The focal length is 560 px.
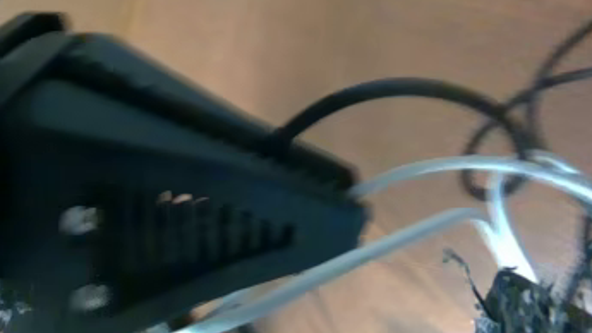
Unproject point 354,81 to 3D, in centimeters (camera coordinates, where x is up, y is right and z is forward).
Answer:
(6.5, 4.3, 42.8)

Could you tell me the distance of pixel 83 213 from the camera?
0.362ft

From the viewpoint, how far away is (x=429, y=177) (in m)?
0.363

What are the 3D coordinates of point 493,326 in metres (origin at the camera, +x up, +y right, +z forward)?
(-0.026, 0.031, 0.097)

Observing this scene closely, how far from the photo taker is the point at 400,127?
0.387 meters

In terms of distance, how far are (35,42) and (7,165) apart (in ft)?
0.165

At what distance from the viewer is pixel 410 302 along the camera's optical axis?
0.362 metres

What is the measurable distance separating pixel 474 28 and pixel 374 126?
0.095 m

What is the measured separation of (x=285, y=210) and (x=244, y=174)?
1.2cm

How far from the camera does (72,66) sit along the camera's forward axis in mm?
125

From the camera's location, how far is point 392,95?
39.6cm

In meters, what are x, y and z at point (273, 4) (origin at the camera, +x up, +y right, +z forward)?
(0.157, -0.022, 0.533)

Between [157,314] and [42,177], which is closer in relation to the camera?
[42,177]

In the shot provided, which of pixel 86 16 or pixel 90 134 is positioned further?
pixel 86 16

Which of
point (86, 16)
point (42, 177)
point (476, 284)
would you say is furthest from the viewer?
point (86, 16)

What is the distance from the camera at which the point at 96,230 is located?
0.372 ft

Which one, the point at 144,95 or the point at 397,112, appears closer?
the point at 144,95

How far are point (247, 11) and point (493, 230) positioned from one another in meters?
0.351

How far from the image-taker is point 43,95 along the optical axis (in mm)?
110

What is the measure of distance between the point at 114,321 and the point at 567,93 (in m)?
0.262

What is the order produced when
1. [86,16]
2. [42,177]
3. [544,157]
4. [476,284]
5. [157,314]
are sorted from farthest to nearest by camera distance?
1. [86,16]
2. [476,284]
3. [544,157]
4. [157,314]
5. [42,177]

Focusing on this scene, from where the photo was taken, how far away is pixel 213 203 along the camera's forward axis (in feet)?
0.387

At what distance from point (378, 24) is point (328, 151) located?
10.3 cm
